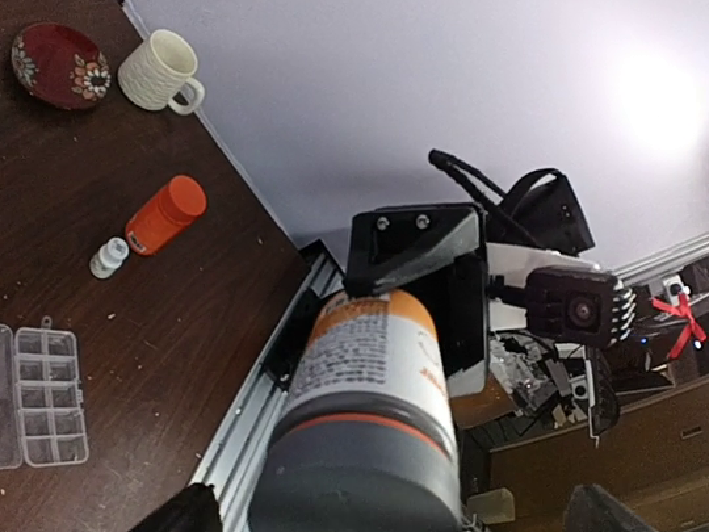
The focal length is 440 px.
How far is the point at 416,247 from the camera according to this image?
18.1 cm

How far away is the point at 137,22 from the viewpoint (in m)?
0.681

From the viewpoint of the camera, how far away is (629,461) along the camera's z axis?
223.1 centimetres

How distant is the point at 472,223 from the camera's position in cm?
20.2

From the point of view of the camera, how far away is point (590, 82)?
22.53 inches

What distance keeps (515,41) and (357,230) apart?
0.542m

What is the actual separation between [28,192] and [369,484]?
50.2 cm

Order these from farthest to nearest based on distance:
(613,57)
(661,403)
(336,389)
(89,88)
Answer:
(661,403) → (613,57) → (89,88) → (336,389)

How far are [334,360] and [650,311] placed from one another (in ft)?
2.102

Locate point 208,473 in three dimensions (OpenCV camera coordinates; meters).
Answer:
(-0.172, 0.235, 0.452)

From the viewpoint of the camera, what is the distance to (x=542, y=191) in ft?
0.911

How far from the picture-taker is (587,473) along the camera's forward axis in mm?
2375

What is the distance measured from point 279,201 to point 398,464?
76.2cm

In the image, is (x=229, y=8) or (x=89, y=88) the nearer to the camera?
(x=89, y=88)

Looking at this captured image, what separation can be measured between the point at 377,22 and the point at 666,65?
45.8 centimetres

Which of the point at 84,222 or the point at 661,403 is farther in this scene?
the point at 661,403

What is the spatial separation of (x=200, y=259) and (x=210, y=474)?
284 mm

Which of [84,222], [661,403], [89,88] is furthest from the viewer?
[661,403]

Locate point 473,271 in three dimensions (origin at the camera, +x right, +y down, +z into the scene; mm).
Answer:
(61, 2, 220)

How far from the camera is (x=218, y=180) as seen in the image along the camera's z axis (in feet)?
2.239

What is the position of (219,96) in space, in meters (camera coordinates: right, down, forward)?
(-0.244, -0.303, 0.732)

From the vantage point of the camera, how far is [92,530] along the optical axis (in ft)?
1.036

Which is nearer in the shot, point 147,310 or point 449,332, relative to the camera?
point 449,332
